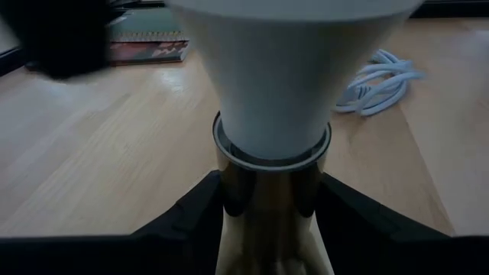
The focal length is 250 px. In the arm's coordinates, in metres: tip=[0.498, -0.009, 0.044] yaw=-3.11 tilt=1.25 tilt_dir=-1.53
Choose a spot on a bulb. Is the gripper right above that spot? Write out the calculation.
Bulb: pixel (275, 76)
Spot straight below the gripper: (268, 238)
Gap right in the picture: about -0.002 m
Gap up in the picture: about -0.026 m (as if seen from straight overhead; perspective puts the point's pixel above the landing spot)
Picture right, in the arm's axes = (cos(yaw), sin(yaw)) = (cos(-3.11), sin(-3.11)) = (-1.000, -0.032)
Picture up, in the arm's axes = (-sin(yaw), cos(yaw)) = (0.032, -1.000)
Move = gap right * picture right + gap up * picture up = -0.002 * (-1.000, -0.032) + (-0.026) * (0.032, -1.000) = (0.001, 0.026) m
Target = tip + move = (0.498, -0.009) + (0.001, 0.026) = (0.499, 0.017) m
Length of the move = sqrt(0.001^2 + 0.026^2) = 0.026 m
Lined up (within 0.02 m)? 0.026 >= 0.02, so no
